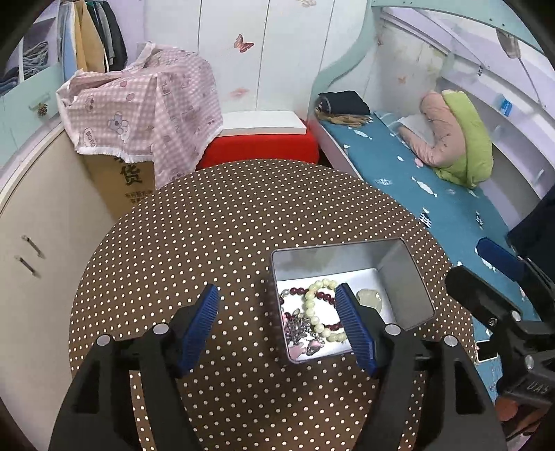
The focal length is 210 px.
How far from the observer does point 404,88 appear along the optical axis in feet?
4.035

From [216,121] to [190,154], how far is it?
0.401 meters

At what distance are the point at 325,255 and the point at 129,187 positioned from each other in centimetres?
95.0

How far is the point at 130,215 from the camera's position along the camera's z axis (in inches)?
10.76

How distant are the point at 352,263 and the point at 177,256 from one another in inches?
8.29

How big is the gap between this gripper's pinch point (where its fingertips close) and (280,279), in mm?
101

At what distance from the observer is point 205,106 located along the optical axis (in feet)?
3.124

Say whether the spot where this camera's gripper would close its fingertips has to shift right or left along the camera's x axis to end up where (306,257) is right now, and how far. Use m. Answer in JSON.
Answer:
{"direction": "right", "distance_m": 0.027}

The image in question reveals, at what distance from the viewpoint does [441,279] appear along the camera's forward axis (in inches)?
10.04

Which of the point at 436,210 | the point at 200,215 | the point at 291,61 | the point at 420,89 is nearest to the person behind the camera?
the point at 200,215

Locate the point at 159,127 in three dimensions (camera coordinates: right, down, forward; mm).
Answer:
(-395, -349, 567)

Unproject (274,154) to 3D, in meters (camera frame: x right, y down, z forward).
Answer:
(-0.023, -0.479, 1.247)

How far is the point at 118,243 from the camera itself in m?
0.241

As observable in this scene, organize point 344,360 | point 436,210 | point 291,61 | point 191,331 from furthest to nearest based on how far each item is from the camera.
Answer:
point 291,61 → point 436,210 → point 344,360 → point 191,331

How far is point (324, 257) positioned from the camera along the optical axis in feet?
0.675

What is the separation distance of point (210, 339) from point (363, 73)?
1.737 metres

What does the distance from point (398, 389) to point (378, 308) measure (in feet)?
0.627

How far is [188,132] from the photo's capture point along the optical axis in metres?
0.798

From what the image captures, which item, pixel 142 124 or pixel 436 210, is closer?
pixel 142 124

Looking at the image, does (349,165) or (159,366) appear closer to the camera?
(159,366)

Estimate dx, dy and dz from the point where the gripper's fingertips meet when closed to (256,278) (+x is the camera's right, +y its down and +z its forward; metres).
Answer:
(-0.025, 0.017, 0.107)

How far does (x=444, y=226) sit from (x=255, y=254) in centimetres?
92.5

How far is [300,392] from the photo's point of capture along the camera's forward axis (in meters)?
0.164

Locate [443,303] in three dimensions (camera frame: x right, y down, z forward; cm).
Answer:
(23.8, 10.1, 23.0)

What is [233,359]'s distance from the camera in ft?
0.591

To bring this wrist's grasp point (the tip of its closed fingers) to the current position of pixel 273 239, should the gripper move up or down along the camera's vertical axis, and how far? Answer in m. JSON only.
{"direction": "up", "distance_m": 0.027}

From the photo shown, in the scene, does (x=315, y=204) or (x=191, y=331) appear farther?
(x=315, y=204)
